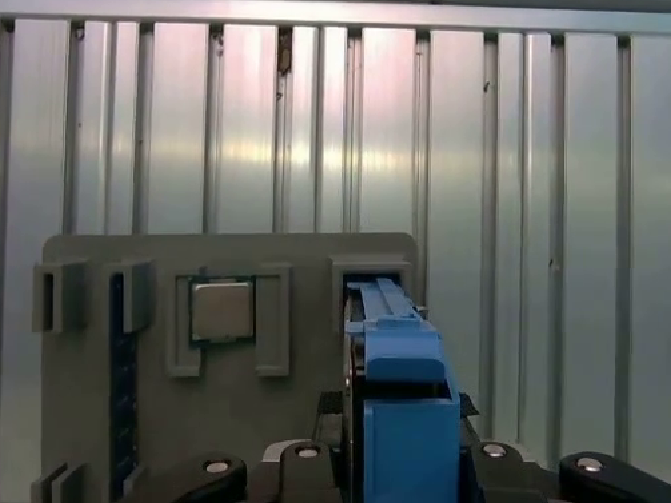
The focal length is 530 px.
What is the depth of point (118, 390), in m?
0.27
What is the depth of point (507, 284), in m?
0.30
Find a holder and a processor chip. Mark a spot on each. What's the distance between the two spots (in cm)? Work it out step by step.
Holder: at (94, 419), depth ~ 28.7 cm
Processor chip: at (222, 311), depth ~ 28.2 cm
Difference across the image ~ 9.4 cm
Depth difference = 28.7 - 28.2 = 0.5 cm
Straight-line distance = sqrt(difference across the image**2 + depth difference**2) = sqrt(9.4**2 + 0.5**2) = 9.4 cm
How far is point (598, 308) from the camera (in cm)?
30.6
